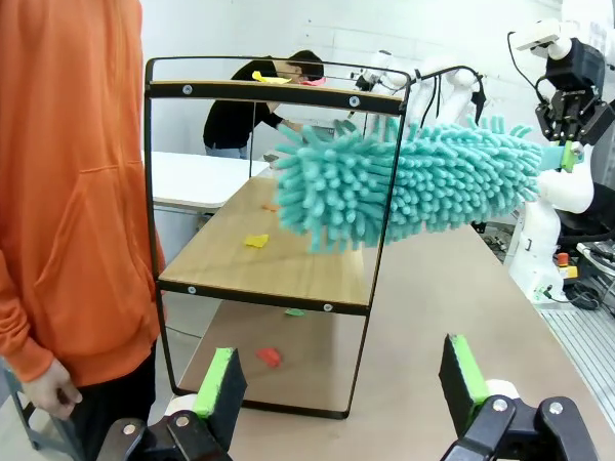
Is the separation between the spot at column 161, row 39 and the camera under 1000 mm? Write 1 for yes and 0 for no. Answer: 0
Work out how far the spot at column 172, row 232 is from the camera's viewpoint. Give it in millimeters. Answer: 2034
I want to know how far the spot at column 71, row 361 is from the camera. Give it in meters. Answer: 0.467
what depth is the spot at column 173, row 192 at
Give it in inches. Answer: 41.9
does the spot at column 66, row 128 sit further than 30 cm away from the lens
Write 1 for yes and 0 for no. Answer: 1
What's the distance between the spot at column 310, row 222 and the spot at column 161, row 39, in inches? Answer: 82.9
